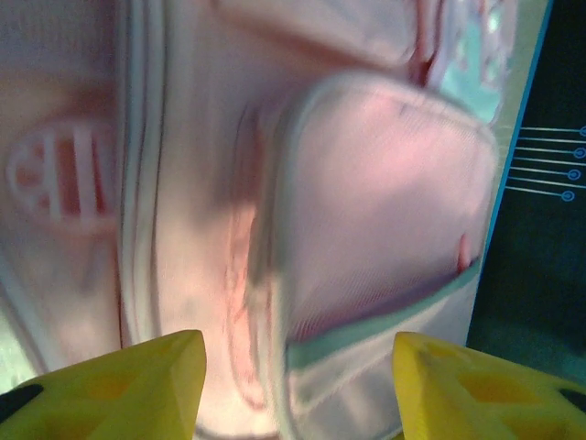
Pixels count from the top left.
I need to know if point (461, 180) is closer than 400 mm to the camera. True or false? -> true
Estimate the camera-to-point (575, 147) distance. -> around 606 mm
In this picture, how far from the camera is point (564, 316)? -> around 604 mm
